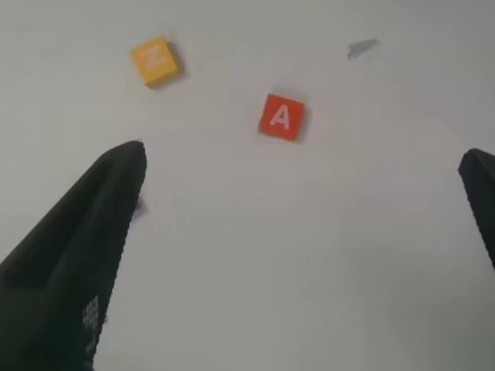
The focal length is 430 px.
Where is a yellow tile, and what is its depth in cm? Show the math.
Location: (153, 58)
Opposite edges: (145, 42), (164, 80)
Size in the image = √((164 - 145)² + (80 - 42)²) = 42 px
Real size ≈ 3.3 cm
Distance from the camera = focal length × real size / size in the image = 430 × 3.3 / 42 = 33.8 cm
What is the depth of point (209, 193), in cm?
34.4
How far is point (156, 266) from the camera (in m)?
0.341
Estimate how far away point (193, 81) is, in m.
0.346
